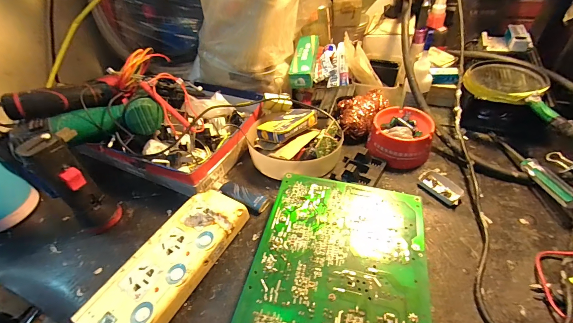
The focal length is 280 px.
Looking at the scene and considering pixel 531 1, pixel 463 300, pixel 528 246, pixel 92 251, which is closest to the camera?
pixel 463 300

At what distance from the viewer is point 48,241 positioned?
1.121 feet

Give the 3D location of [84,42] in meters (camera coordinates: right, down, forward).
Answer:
(-0.403, -0.236, 0.551)

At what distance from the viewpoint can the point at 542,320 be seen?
24.3 centimetres

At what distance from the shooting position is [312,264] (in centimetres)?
26.0

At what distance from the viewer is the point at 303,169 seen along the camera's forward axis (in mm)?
362

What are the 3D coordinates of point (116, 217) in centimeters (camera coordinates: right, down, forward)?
(-21.9, 7.2, 35.7)

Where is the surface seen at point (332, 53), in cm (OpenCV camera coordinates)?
(7.8, -18.0, 46.3)

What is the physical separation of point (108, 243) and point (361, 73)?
0.424 m

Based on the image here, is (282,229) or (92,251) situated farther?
(92,251)

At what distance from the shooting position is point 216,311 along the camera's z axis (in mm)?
268

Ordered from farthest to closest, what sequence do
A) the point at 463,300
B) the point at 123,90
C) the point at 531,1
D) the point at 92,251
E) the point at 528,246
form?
the point at 531,1, the point at 123,90, the point at 92,251, the point at 528,246, the point at 463,300

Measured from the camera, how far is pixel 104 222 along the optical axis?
343 mm

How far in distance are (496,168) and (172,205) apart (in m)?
0.428

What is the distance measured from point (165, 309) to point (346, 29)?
55.0 centimetres

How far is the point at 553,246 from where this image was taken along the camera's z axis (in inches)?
11.43

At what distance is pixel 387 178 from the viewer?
37.7cm

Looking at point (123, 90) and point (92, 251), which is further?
point (123, 90)

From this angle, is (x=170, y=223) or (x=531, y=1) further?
(x=531, y=1)

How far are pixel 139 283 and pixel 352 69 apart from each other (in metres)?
0.403

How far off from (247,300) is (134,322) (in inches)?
3.92

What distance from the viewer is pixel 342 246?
10.66 inches

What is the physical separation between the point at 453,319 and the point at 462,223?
110mm
